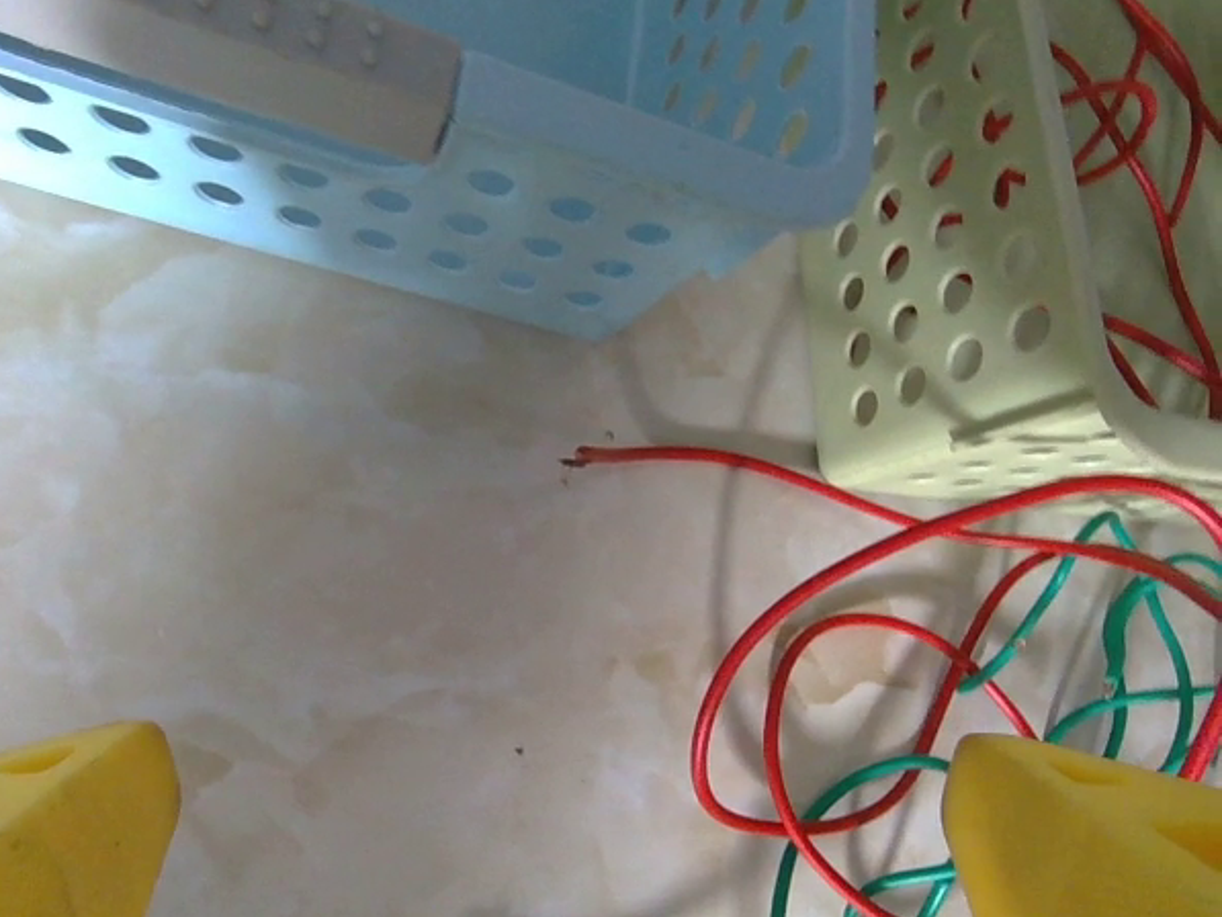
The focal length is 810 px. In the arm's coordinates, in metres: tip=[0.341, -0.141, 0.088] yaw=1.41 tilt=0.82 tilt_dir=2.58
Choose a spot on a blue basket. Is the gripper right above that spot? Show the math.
Blue basket: pixel (645, 127)
Where the gripper would land: (417, 746)
Error right in the image: about 0.009 m
Error up in the image: about 0.084 m
Image right, in the arm's axes = (cos(yaw), sin(yaw)) = (cos(1.41), sin(1.41)) = (0.160, 0.987)
Image up, in the arm's axes = (-sin(yaw), cos(yaw)) = (-0.987, 0.160)
Move = error right * image right + error up * image up = 0.009 * (0.160, 0.987) + 0.084 * (-0.987, 0.160) = (-0.081, 0.022) m
Goal = tip + move = (0.341, -0.141) + (-0.081, 0.022) = (0.260, -0.119) m
Length of the move = sqrt((-0.081)^2 + 0.022^2) = 0.084 m
Lined up (within 0.02 m)? 0.084 >= 0.02, so no
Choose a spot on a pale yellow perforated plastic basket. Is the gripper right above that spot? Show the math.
Pale yellow perforated plastic basket: pixel (969, 383)
Where the gripper would land: (417, 746)
Error right in the image: about 0.095 m
Error up in the image: about 0.070 m
Image right, in the arm's axes = (cos(yaw), sin(yaw)) = (cos(1.41), sin(1.41)) = (0.160, 0.987)
Image up, in the arm's axes = (-sin(yaw), cos(yaw)) = (-0.987, 0.160)
Move = error right * image right + error up * image up = 0.095 * (0.160, 0.987) + 0.070 * (-0.987, 0.160) = (-0.054, 0.105) m
Goal = tip + move = (0.341, -0.141) + (-0.054, 0.105) = (0.287, -0.036) m
Length of the move = sqrt((-0.054)^2 + 0.105^2) = 0.118 m
Lined up (within 0.02 m)? 0.118 >= 0.02, so no
